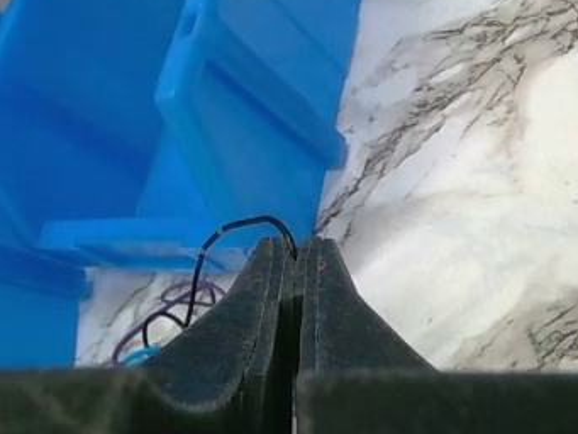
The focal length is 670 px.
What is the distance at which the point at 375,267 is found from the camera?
29.0 cm

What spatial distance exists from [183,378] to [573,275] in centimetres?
20.0

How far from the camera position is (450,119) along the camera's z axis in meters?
0.30

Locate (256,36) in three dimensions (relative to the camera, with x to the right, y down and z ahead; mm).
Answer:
(-13, -75, 274)

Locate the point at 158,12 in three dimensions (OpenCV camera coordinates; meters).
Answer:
(-0.081, -0.127, 0.410)

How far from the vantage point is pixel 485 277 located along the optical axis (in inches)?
10.20

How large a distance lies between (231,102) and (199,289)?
0.12m

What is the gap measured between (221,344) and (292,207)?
0.21 metres

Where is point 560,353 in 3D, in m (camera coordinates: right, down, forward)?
(0.096, 0.048, 0.233)

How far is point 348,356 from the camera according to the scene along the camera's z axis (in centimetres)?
8.3

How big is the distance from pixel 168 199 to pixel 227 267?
8.5 cm

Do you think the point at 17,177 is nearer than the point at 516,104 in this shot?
No

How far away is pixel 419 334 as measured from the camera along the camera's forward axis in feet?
0.87

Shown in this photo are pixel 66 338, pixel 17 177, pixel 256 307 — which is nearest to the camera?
pixel 256 307

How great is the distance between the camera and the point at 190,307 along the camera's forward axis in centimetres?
32.2

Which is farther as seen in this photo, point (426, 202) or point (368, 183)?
point (368, 183)

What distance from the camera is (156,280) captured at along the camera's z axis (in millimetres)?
367

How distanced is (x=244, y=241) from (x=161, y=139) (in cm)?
15.7

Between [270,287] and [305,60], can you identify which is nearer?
[270,287]

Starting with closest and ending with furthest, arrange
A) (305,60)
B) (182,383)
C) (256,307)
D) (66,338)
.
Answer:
(182,383) < (256,307) < (305,60) < (66,338)

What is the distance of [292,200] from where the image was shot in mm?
300

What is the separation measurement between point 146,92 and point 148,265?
119 mm

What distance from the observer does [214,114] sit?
0.816 feet
